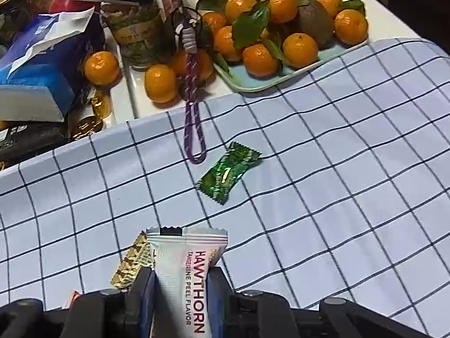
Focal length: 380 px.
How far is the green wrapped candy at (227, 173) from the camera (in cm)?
34.5
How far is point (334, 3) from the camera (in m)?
0.386
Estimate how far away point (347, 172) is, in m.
0.310
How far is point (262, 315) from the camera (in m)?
0.083
